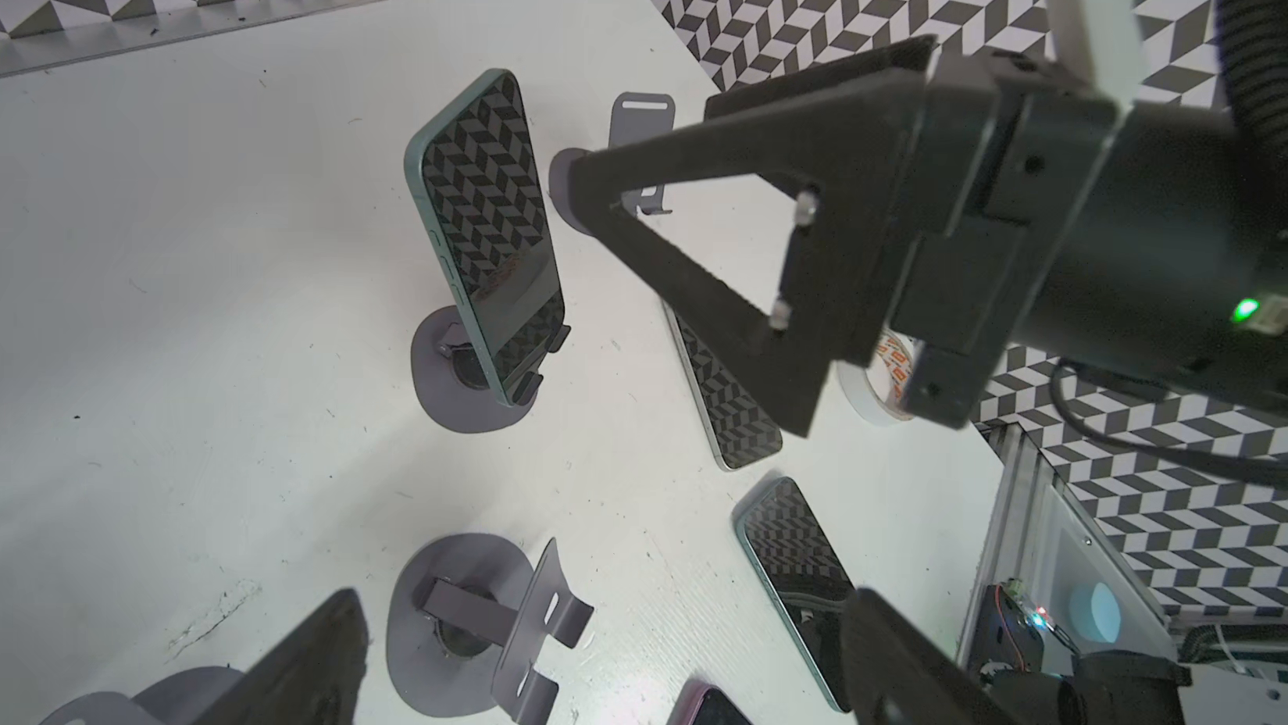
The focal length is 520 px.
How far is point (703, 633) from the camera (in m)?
0.350
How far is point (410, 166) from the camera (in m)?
0.184
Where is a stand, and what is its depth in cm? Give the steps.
Position in the image: (453, 387)
Opposite edges: (413, 338), (515, 422)
Apparent size = sqrt((515 - 413)^2 + (422 - 338)^2) = 132 px
True size: about 8.2 cm
Distance = focal length * true size / apparent size = 520 * 8.2 / 132 = 32.3 cm
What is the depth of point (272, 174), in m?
0.335
